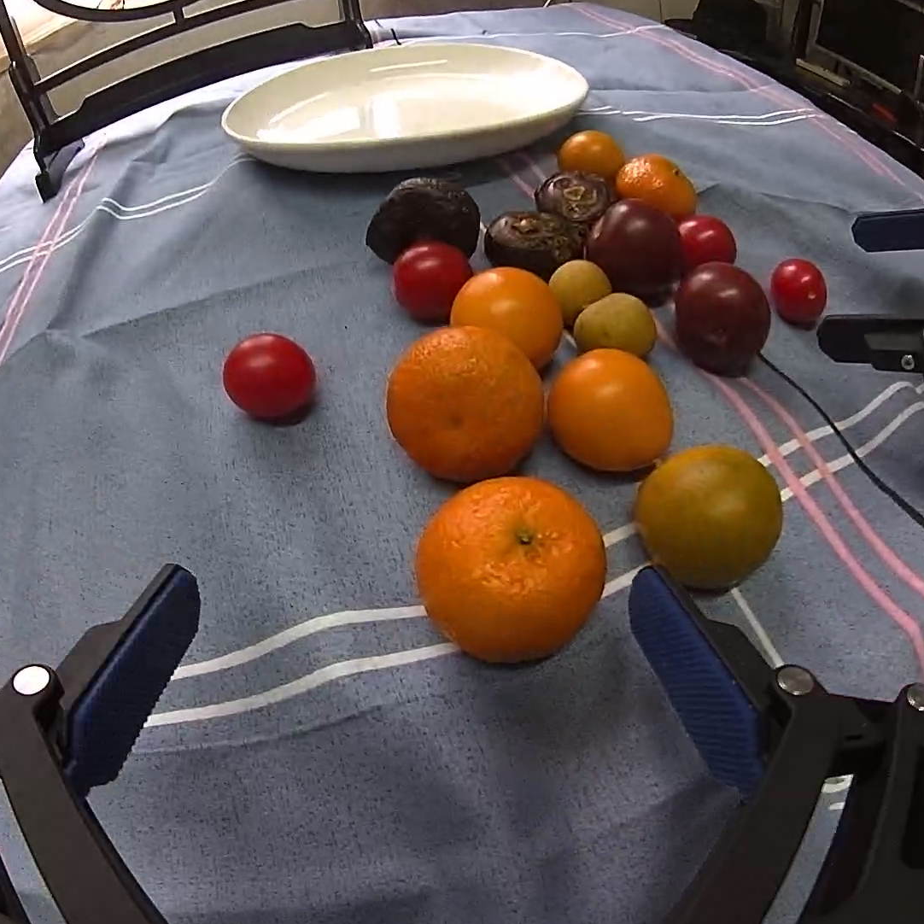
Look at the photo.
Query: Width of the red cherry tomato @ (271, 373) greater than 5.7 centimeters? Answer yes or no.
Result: no
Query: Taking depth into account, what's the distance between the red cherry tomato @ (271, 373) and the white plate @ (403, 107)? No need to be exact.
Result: 29 centimeters
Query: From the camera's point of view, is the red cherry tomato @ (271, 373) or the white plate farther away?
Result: the white plate
